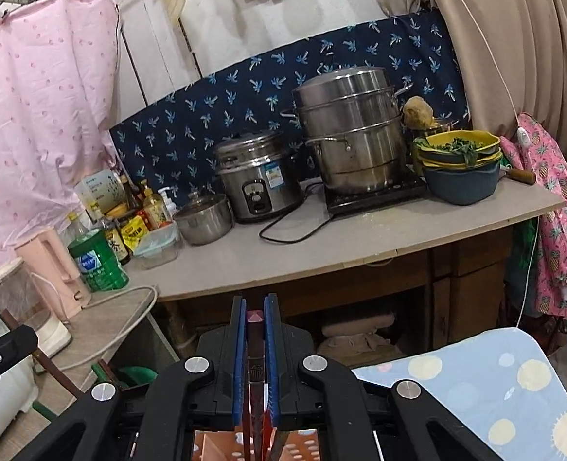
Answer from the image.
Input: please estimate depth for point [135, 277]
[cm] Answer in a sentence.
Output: The estimated depth of point [135, 277] from the camera is 84.1 cm.
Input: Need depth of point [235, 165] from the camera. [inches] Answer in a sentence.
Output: From the viewpoint of this photo, point [235, 165] is 34.7 in away.
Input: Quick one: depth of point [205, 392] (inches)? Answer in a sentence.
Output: Point [205, 392] has a depth from the camera of 2.7 in.
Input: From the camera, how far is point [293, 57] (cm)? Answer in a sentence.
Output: Along the camera's viewing axis, point [293, 57] is 95.4 cm out.
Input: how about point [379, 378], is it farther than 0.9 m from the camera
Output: No.
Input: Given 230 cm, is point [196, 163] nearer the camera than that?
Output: Yes.
